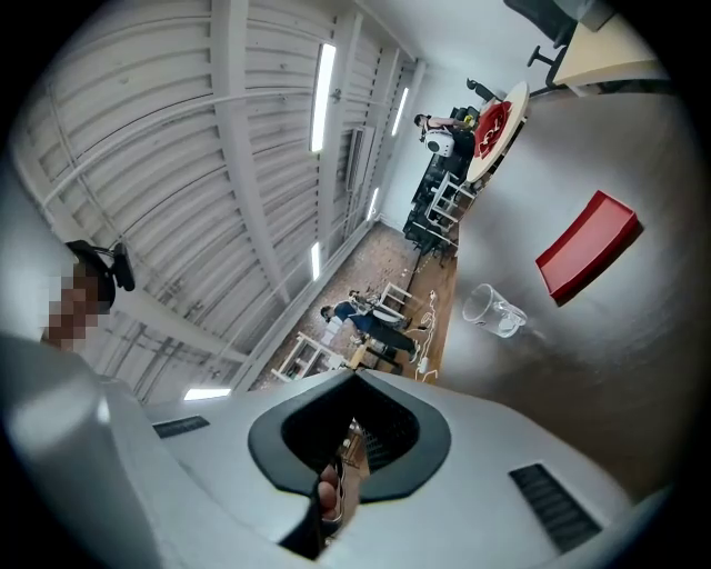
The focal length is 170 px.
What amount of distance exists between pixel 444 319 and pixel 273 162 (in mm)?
3445

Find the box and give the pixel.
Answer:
(588, 246)

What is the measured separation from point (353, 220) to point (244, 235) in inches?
145.83

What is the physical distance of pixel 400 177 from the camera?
16.225ft

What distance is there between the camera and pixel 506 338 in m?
0.28

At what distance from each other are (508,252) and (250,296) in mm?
3841

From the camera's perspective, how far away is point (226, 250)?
2104mm

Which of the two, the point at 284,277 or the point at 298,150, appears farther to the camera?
the point at 284,277

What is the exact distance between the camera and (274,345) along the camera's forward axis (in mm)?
4044

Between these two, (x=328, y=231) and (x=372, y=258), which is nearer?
(x=328, y=231)

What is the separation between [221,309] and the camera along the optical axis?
8.289 feet

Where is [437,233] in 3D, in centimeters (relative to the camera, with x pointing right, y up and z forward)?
(168.1, 105.9, 311.5)

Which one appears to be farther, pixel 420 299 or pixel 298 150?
pixel 420 299

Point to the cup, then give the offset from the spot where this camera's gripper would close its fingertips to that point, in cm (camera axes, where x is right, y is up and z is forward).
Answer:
(491, 310), offset (27.5, 0.5, 16.6)

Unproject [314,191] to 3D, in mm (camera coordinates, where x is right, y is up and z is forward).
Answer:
(-858, 2071, 3343)

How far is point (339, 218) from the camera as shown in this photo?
506.5 centimetres

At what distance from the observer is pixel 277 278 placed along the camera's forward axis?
3.30 m

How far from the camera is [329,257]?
17.663 feet

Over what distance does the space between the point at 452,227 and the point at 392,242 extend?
230.1 cm
